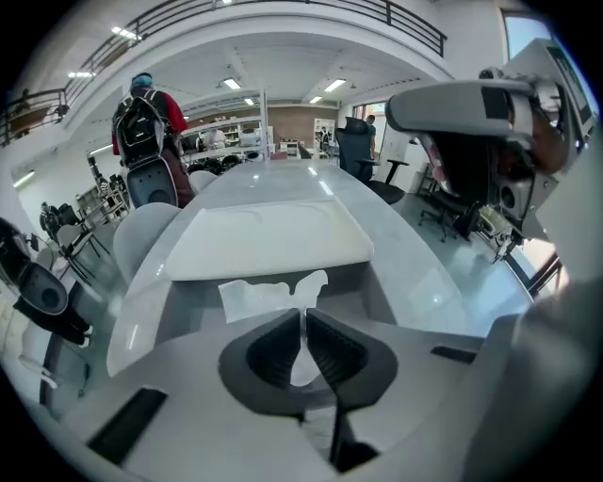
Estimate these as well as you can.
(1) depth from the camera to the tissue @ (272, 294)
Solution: The tissue @ (272, 294) sits 120 mm from the camera.
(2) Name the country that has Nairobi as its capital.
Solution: Nairobi is the capital of Kenya.
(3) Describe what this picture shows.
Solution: A wide-angle view from a gripper shows its dark jaws holding a piece of white, tissue-like material in front of a white table in a bright workspace with chairs, shelves and people in the background.
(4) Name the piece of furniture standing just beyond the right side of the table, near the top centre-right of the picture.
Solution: A black office chair
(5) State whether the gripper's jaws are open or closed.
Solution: Nearly closed
